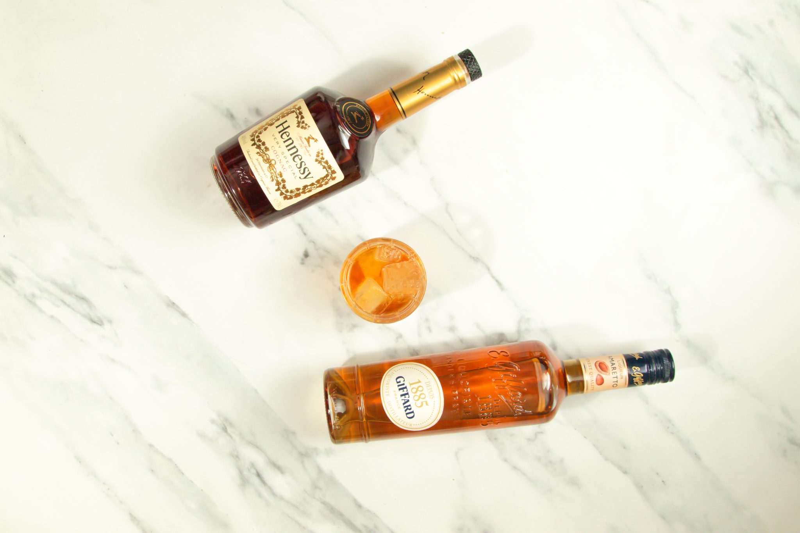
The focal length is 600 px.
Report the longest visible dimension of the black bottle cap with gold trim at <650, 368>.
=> around 1.6 inches
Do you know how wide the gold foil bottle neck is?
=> Approximately 1.0 inches.
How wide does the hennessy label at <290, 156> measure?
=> 3.1 inches
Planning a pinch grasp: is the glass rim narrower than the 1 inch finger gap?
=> No.
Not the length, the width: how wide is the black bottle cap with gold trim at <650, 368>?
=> Something like 1.2 inches.
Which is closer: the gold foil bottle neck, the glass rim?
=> That would be the gold foil bottle neck.
